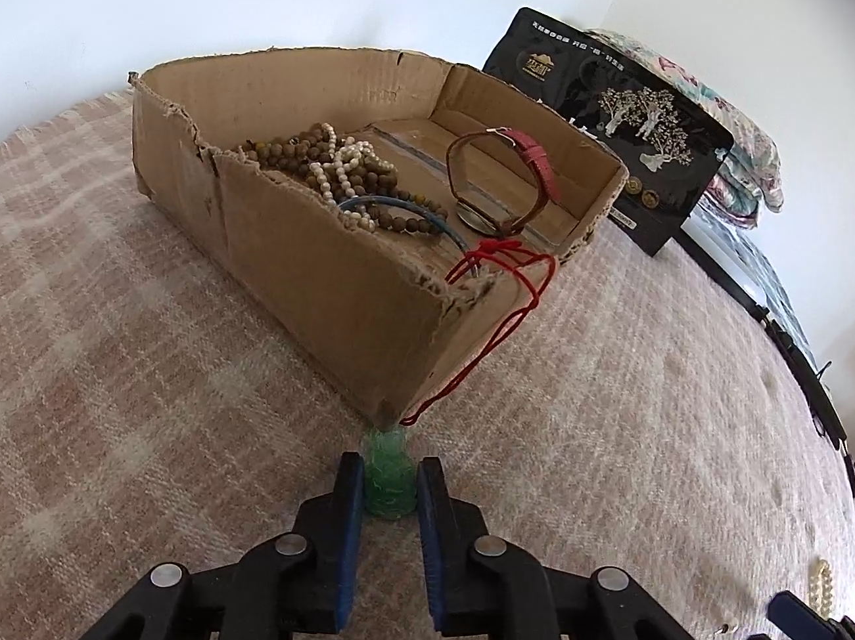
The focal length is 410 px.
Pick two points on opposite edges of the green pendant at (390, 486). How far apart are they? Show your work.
Physical span ≈ 2.7 cm
Endpoints: (388, 431), (392, 520)
Apparent span = sqrt((392 - 388)^2 + (520 - 431)^2) = 89 px
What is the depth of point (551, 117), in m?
0.24
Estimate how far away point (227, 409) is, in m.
0.12
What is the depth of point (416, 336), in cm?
8.8
